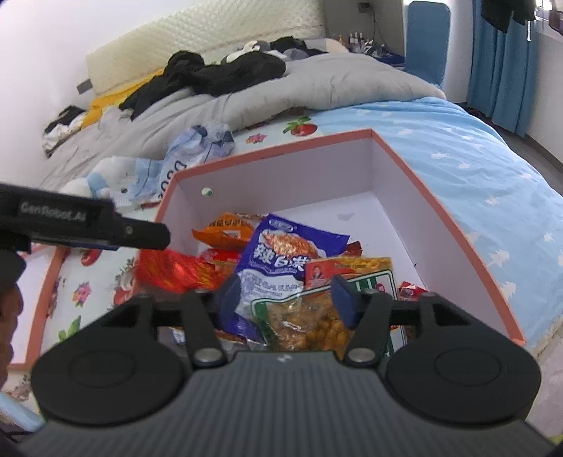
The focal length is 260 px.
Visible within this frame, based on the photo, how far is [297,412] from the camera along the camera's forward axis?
39mm

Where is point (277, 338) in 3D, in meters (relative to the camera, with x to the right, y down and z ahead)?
(-0.007, 0.101, 0.201)

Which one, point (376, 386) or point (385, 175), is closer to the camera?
point (376, 386)

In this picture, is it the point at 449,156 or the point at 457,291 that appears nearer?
the point at 457,291

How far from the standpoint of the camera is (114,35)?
1.276 metres

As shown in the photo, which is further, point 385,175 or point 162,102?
point 162,102

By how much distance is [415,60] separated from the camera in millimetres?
1298

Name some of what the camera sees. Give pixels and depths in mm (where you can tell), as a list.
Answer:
- blue-and-white packet (285,253): 300 mm
- orange packet (225,234): 334 mm
- salmon-rimmed box (267,152): 359 mm
- box lid (46,299)
- red foil packet (169,267): 252 mm

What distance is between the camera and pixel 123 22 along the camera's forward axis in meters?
1.234

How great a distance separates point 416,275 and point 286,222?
18.5 centimetres

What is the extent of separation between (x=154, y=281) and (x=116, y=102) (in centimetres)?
166.7

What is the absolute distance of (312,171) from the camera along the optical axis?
0.385 metres

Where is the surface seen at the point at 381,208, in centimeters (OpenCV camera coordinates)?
(14.9, -1.4, 38.6)

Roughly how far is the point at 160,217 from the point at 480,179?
534 millimetres

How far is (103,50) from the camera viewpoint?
1277 millimetres

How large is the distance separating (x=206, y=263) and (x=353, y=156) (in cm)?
25.6

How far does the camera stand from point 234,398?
0.138 feet

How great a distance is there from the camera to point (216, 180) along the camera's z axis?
0.376 m
